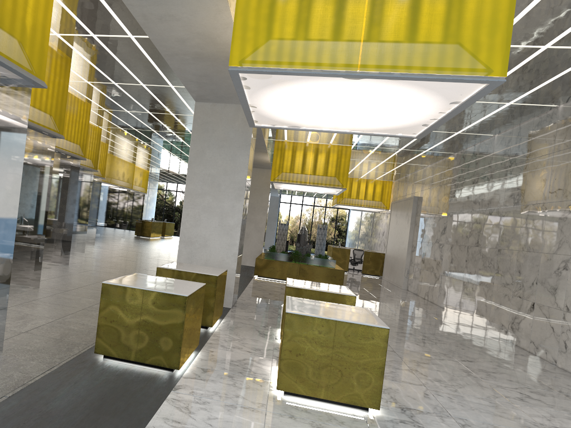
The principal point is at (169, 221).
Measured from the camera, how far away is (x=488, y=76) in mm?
5250

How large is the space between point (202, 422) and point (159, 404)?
0.59 m

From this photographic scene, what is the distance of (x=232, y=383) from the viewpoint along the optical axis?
665 cm

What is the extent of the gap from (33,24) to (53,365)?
4.65 m

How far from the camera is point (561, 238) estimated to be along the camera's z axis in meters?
10.6

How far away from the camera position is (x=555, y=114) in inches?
451

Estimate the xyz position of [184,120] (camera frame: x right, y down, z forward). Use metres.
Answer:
(0.59, -3.84, 18.17)

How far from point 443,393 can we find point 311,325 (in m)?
2.94

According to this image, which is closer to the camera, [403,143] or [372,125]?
[372,125]

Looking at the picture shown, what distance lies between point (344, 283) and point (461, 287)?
6.52 metres

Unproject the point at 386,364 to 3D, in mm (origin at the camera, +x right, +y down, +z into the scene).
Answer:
(3950, 2612, 8691)

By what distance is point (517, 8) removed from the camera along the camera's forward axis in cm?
707

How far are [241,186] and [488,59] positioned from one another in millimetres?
7490

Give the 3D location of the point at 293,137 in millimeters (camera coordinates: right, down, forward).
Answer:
(4957, -3332, 19022)

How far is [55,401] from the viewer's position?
536 centimetres

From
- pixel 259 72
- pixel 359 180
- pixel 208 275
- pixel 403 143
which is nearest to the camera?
pixel 259 72

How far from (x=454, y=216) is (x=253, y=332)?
1193cm

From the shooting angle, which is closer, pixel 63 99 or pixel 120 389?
pixel 120 389

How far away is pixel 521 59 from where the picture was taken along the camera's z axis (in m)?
8.89

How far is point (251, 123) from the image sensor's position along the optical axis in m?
8.90

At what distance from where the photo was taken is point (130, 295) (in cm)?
684

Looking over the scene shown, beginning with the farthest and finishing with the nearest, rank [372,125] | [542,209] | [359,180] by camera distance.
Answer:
[359,180]
[542,209]
[372,125]

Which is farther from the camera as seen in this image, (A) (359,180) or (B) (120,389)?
(A) (359,180)
